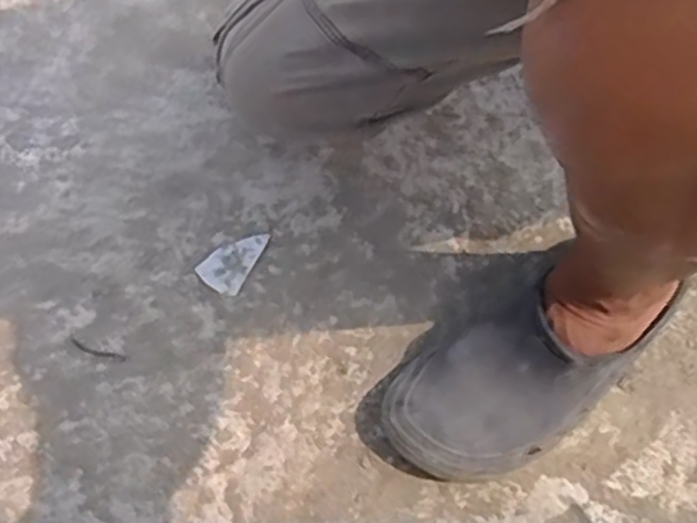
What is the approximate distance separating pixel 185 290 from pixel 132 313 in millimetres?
48

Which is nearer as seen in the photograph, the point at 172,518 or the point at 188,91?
the point at 172,518

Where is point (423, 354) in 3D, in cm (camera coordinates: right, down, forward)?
(6.0, 7.5, 64.2)

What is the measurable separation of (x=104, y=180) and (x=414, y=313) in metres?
0.300

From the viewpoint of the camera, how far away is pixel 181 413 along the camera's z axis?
0.630 meters

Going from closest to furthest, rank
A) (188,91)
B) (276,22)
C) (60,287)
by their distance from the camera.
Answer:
(276,22) → (60,287) → (188,91)

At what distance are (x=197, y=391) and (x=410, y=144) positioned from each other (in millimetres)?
292

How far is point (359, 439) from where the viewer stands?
63.3 centimetres

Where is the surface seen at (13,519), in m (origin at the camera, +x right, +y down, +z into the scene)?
(-0.258, 0.199, 0.596)

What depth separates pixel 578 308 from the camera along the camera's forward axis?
0.579 meters

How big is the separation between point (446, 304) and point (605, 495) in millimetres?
193

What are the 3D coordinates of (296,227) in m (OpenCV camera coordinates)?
(-0.046, -0.030, 0.691)

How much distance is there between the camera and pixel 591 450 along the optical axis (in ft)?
2.090

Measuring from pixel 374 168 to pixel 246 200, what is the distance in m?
0.119

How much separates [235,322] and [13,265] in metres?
0.198

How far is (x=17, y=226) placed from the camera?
68.1cm

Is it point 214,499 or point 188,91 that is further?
point 188,91

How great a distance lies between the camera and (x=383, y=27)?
54.1 cm

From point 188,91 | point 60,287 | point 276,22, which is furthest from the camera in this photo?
point 188,91

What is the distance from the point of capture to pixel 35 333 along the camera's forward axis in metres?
0.647

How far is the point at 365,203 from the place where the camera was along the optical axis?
2.307 feet

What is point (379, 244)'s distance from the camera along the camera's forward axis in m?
0.691

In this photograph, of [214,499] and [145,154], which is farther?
[145,154]
